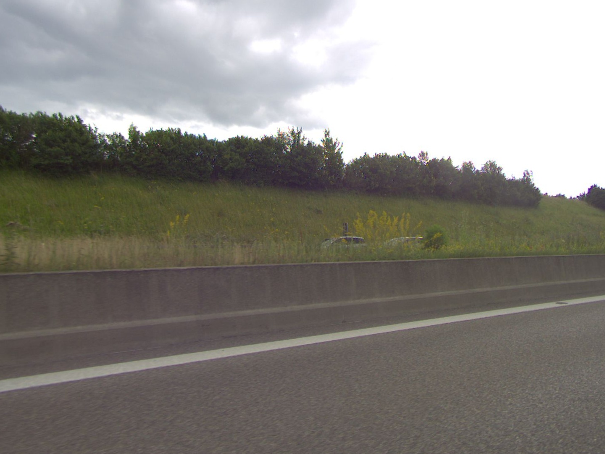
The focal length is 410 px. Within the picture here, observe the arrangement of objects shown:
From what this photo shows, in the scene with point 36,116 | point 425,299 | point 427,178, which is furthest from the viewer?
point 427,178

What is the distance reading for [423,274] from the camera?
312 inches

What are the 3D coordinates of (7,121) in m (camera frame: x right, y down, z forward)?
(-24.22, -8.33, 32.40)

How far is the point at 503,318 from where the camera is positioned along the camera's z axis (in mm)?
7225

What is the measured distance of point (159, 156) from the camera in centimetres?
3896

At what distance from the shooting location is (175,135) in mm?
41559

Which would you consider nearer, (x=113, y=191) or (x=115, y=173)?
(x=113, y=191)

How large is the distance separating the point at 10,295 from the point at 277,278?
334 cm

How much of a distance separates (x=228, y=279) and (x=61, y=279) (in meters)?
2.07

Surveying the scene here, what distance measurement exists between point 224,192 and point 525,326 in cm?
3649

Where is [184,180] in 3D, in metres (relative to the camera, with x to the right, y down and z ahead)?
(-11.94, -4.45, 40.97)

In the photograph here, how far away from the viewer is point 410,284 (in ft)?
25.1

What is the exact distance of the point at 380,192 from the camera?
56.5 m

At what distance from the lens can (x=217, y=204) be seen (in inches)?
1508

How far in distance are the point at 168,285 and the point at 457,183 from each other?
6632 cm

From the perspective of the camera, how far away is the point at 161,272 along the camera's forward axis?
5.21 metres

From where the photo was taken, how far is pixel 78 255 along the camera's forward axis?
5.70 m

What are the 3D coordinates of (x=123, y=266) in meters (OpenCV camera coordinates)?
(-2.34, 0.50, 5.28)

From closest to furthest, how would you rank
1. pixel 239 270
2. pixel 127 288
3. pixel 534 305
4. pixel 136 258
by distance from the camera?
1. pixel 127 288
2. pixel 239 270
3. pixel 136 258
4. pixel 534 305

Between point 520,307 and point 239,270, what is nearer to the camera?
point 239,270

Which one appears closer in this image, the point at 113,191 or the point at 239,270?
the point at 239,270

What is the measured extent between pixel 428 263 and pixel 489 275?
1958 mm

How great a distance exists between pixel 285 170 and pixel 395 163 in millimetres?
18222
